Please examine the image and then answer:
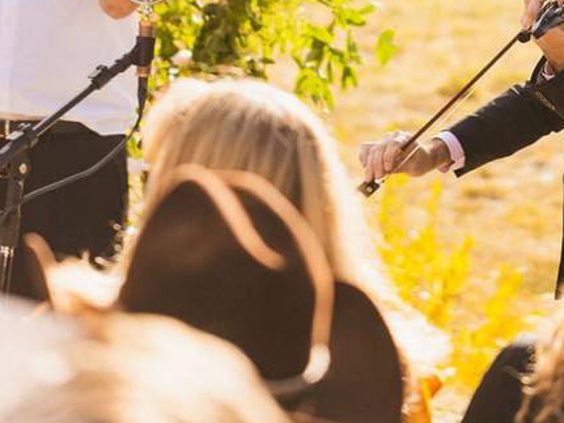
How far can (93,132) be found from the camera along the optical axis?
886 centimetres

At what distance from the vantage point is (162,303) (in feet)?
15.6

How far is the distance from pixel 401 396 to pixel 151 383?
2147mm

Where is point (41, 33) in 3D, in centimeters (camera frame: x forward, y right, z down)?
(875, -61, -45)

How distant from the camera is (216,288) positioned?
4698 millimetres

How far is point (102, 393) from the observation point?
9.66ft

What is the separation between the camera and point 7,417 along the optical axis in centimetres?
307

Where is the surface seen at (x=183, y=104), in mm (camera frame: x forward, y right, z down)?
(5476, -155, -169)

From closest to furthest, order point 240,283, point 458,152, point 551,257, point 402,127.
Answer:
1. point 240,283
2. point 458,152
3. point 551,257
4. point 402,127

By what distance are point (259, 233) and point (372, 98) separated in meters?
17.6

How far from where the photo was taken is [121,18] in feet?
28.2

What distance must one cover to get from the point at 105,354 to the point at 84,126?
19.0 ft

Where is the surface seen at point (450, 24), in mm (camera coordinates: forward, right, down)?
(26830, 1307, -1449)

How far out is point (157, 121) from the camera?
5572mm

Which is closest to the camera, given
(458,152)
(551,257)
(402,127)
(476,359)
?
(458,152)

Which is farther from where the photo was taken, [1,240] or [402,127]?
[402,127]

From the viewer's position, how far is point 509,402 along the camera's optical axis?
4827mm

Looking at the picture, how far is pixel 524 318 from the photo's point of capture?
12092 millimetres

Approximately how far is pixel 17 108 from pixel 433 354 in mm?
3358

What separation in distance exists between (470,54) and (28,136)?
17.0m

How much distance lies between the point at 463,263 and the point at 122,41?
280 centimetres

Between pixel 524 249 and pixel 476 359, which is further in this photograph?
pixel 524 249

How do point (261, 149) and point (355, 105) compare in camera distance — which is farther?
point (355, 105)
